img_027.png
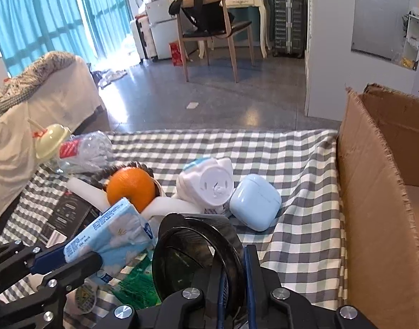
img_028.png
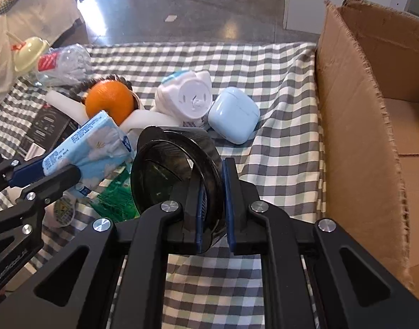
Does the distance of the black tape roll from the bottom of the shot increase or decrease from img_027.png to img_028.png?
Increase.
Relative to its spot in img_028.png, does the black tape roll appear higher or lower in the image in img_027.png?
Lower.
